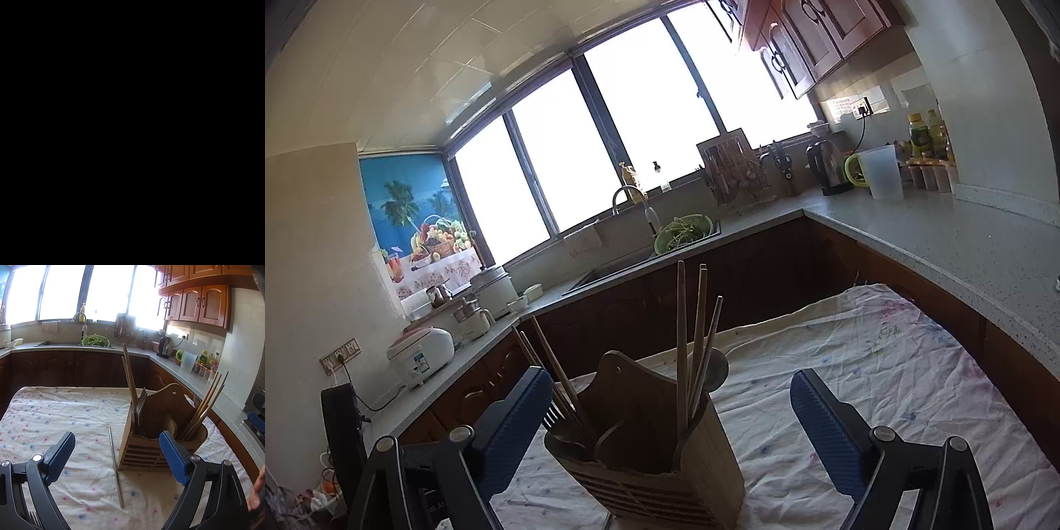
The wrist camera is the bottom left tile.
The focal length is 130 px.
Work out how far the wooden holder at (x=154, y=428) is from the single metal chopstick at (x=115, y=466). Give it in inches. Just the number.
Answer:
4.7
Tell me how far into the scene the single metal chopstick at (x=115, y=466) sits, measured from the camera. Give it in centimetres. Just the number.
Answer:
24.0
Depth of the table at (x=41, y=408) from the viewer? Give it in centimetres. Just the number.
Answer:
32.5
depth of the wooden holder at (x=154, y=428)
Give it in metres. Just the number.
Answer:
0.245
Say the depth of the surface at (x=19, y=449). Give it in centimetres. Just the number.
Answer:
18.5
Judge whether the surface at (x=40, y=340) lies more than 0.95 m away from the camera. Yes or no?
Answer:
Yes.
